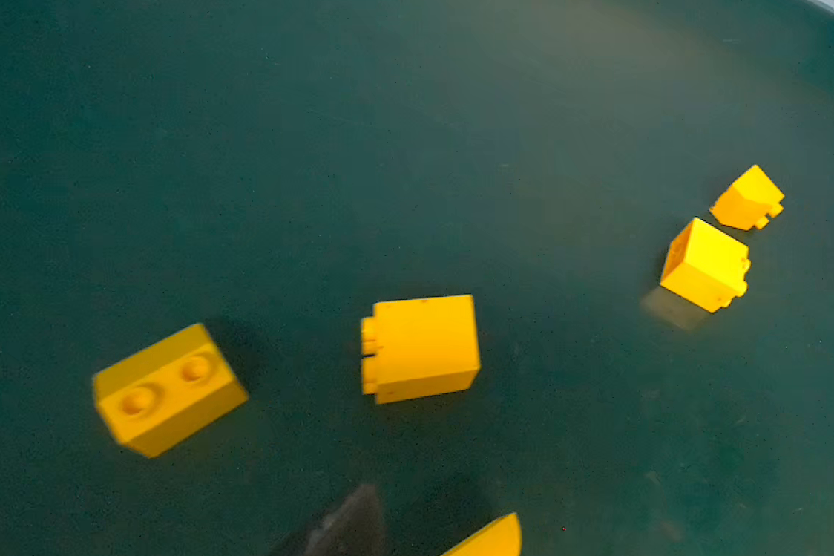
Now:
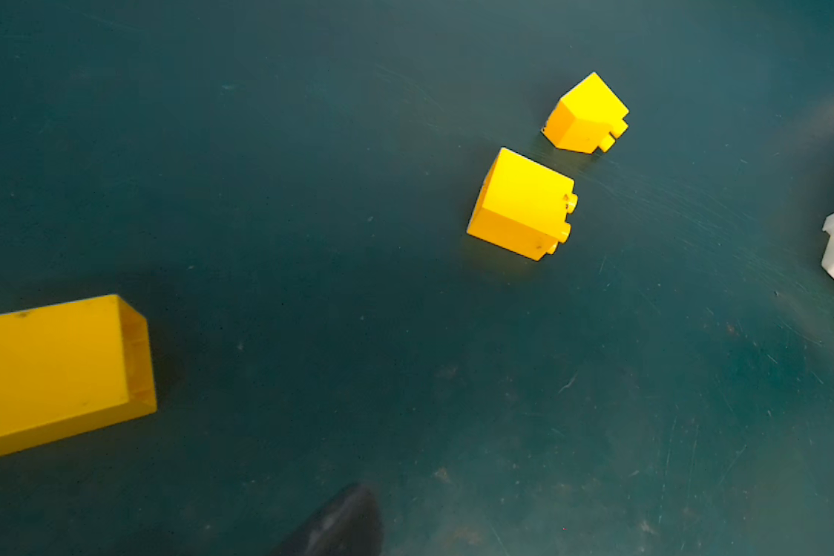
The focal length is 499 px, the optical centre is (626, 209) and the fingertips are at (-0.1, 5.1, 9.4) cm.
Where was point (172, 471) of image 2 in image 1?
[477, 435]
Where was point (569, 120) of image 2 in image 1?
[737, 201]
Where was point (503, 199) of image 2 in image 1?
[699, 257]
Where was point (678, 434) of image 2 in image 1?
out of view
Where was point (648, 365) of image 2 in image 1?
[806, 414]
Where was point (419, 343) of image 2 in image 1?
[631, 367]
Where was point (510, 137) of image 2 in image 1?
[688, 212]
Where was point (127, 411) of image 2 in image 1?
[466, 380]
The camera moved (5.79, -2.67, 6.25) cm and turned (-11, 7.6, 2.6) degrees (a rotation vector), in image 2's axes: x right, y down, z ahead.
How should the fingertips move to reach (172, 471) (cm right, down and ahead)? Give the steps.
In image 1: (477, 435)
Lens distortion: small
Corrected for the turn = (477, 435) rotated by (11, -7.6, -2.6) degrees = (423, 343)
Shift in x = 423 - 172 = 251 px
Pixels from centre = 423 - 626 = -203 px
Depth = (focal length × move right - pixels from centre × move ahead) / shift = (499 × 5.79 - (-203) × 6.25) / 251 = (2889.21 - (-1268.75)) / 251 = 4157.96 / 251 = 16.6 cm
Right of the camera ≈ -15.1 cm
Down from the camera ≈ 8.1 cm
Offset = (right, down, depth) - fingertips = (-15.1, 8.1, 16.6) - (-0.1, 5.1, 9.4) = (-15.0, 3.0, 7.2) cm
Between the fingers? no
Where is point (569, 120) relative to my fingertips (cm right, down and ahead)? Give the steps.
In image 1: (737, 201)
Lens distortion: small
Corrected for the turn = (737, 201) rotated by (11, -7.6, -2.6) degrees = (668, 101)
Shift in x = 668 - 569 = 99 px
Pixels from centre = 668 - 626 = 42 px
Depth = (focal length × move right - pixels from centre × move ahead) / shift = (499 × 5.79 - 42 × 6.25) / 99 = (2889.21 - 262.5) / 99 = 2626.71 / 99 = 26.5 cm
Right of the camera ≈ -3.1 cm
Down from the camera ≈ -4.4 cm
Offset = (right, down, depth) - fingertips = (-3.1, -4.4, 26.5) - (-0.1, 5.1, 9.4) = (-3.0, -9.5, 17.1) cm
Between the fingers? no
